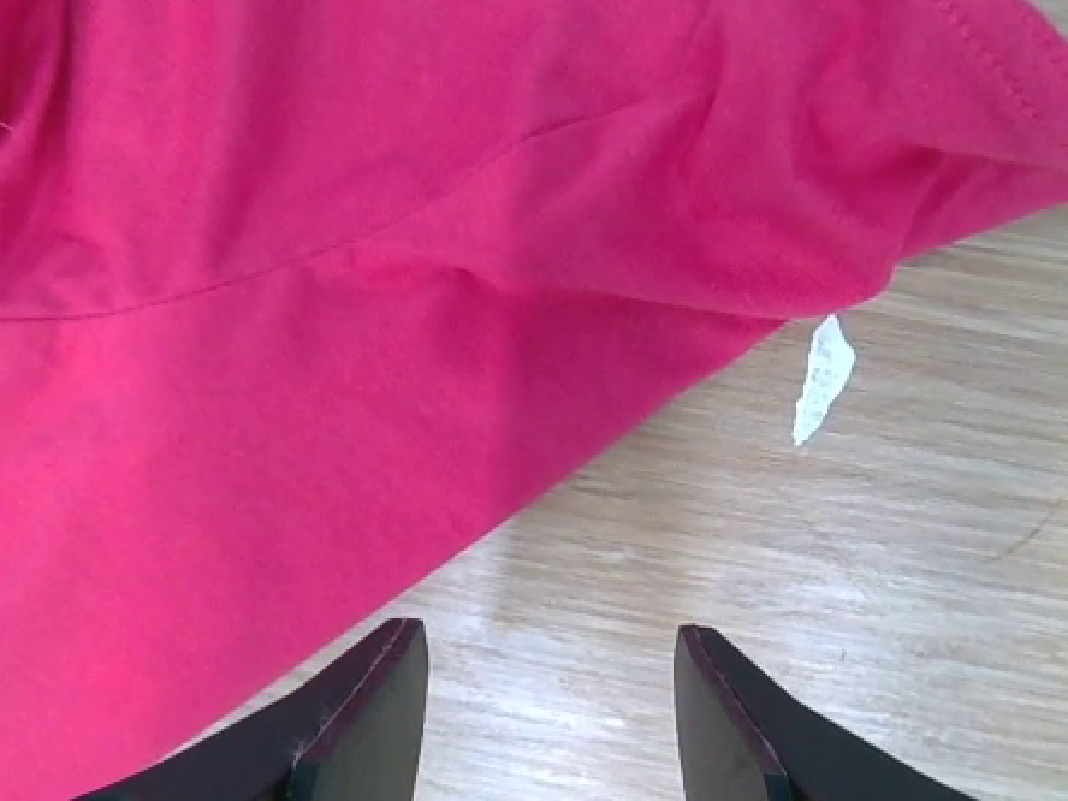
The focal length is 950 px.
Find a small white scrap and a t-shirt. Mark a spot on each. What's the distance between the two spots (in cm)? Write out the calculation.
Small white scrap: pixel (833, 357), depth ≈ 21.2 cm
T-shirt: pixel (217, 280), depth ≈ 21.4 cm
Difference in the image plane ≈ 14.1 cm
Depth difference = 21.4 − 21.2 = 0.2 cm
Total distance = √(difference in the image plane² + depth difference²) = √(14.1² + 0.2²) = 14.1 cm
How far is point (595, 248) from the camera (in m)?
0.196
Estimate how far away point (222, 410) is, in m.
0.220
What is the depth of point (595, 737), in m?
0.233
